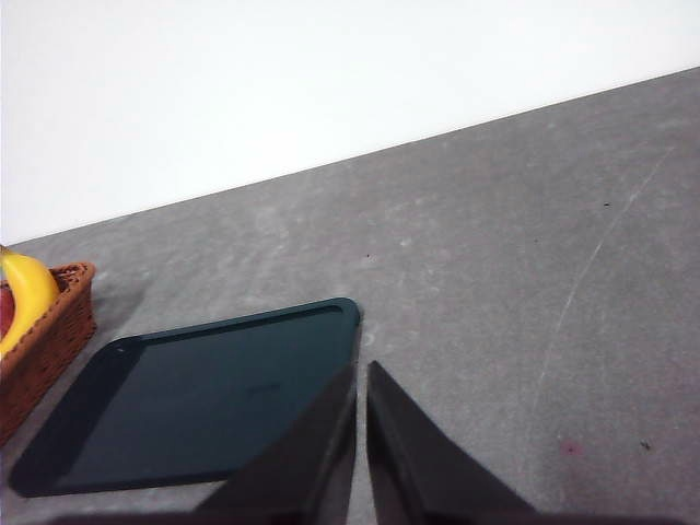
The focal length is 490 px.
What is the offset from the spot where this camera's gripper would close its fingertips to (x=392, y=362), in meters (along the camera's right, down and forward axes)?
(0.023, 0.045, 0.240)

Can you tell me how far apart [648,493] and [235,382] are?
28.4 cm

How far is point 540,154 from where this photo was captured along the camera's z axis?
22.42 inches

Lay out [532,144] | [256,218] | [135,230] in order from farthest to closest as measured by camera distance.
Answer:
[135,230] → [256,218] → [532,144]

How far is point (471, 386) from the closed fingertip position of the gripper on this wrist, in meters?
0.220

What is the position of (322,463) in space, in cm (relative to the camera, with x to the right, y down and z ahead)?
(-0.6, 3.2, 7.7)

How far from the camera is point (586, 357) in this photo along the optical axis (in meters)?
0.318

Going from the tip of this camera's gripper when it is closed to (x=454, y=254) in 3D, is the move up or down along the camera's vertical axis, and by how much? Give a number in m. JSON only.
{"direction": "up", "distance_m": 0.036}

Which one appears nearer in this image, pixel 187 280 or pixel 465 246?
pixel 465 246

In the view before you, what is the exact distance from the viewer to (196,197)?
796mm

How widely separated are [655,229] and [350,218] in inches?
12.05

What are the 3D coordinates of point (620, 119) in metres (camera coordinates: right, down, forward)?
(0.308, -0.167, 0.584)

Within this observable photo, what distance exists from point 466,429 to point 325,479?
0.799 ft

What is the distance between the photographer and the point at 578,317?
0.347 meters

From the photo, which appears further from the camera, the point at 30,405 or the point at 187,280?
the point at 187,280

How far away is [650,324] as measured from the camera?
1.063 feet

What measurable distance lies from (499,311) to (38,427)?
15.65 inches

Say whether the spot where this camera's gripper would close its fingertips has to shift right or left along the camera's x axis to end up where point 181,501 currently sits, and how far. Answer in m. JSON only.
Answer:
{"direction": "left", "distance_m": 0.115}

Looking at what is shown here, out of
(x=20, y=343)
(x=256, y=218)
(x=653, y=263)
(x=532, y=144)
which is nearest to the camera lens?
(x=653, y=263)

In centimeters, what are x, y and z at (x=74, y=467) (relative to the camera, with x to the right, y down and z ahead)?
(-21.0, 15.3, 36.5)

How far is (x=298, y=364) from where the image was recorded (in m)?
0.387

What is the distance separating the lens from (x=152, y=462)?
1.140 feet

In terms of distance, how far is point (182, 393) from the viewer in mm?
400

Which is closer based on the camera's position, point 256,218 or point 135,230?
point 256,218

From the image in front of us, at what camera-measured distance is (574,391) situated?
0.981ft

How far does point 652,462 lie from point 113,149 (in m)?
0.789

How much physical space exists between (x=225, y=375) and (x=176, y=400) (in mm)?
42
